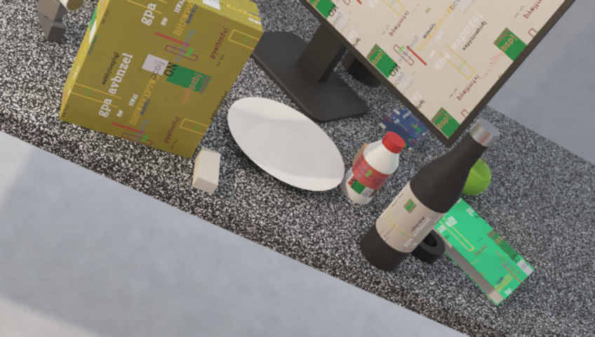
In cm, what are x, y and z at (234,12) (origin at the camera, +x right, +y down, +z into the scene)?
(-6.8, -16.9, 75.0)

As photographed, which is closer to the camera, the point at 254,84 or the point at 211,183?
the point at 211,183

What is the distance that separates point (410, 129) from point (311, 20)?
34.4 cm

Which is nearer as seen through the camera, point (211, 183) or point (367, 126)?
point (211, 183)

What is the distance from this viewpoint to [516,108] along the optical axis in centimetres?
365.1

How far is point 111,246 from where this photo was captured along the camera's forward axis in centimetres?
169.9

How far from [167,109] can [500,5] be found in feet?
1.580

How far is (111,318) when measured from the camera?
1.548 meters

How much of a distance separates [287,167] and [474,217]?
1.102ft

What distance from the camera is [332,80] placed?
1.207m

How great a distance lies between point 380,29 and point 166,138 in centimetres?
41.4

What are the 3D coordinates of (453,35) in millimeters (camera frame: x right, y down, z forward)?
(226, -192, 999)

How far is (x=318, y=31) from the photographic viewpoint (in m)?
1.153

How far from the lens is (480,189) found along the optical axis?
3.737ft

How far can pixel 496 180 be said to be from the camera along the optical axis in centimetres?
127.8

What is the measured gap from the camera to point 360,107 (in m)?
1.186
